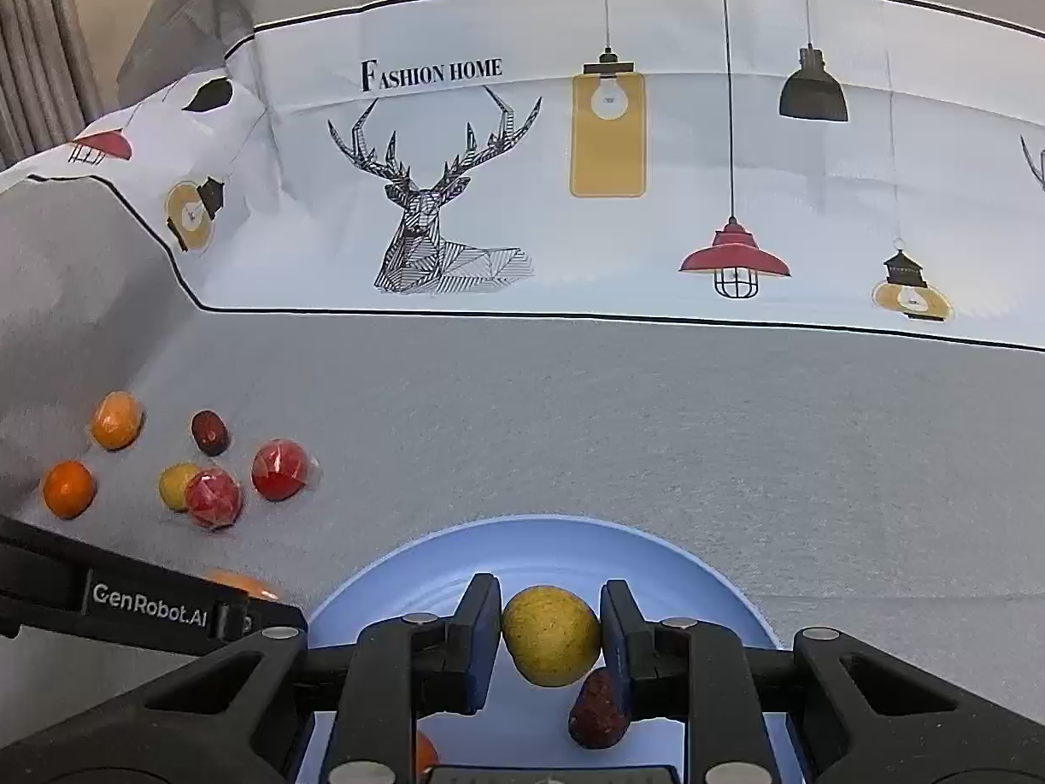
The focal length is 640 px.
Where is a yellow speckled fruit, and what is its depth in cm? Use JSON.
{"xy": [549, 627], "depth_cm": 12.8}
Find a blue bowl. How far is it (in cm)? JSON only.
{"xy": [521, 724], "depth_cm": 22.6}
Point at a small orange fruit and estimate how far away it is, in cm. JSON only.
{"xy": [70, 489], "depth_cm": 31.6}
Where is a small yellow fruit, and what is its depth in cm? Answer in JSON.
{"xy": [174, 477], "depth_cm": 31.2}
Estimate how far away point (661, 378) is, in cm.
37.2
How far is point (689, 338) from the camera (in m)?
0.40
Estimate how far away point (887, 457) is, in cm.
31.0
